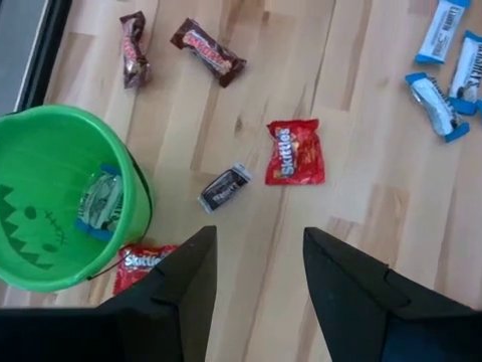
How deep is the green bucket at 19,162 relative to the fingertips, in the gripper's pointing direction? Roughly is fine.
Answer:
approx. 0.22 m
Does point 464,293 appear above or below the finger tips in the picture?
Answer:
below
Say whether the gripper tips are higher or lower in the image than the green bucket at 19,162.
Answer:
lower
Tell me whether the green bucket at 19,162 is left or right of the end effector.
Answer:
left
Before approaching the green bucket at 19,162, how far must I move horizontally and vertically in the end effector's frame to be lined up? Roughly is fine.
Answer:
left 0.23 m, then down 0.04 m
